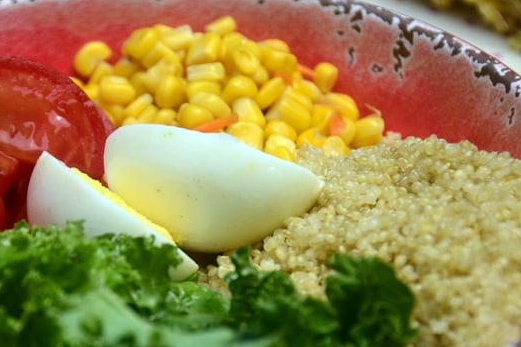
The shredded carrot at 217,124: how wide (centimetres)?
About 0.3 centimetres, judging by the image.
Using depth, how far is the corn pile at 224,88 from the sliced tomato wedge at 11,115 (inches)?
That's roughly 2.7 inches.
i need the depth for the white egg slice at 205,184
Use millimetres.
276 millimetres.
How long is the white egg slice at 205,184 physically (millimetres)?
49 millimetres.
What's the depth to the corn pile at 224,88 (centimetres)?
Close to 33.1 centimetres.
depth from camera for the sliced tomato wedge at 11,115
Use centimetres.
29.0 centimetres or so.
